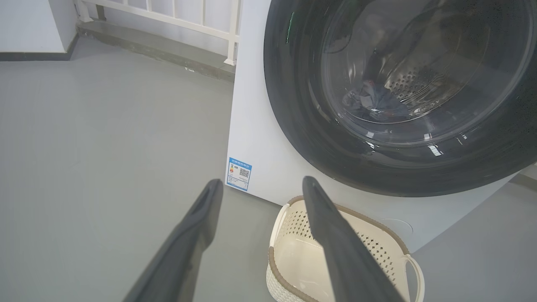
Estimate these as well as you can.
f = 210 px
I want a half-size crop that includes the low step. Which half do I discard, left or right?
right
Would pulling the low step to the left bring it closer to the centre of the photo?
no
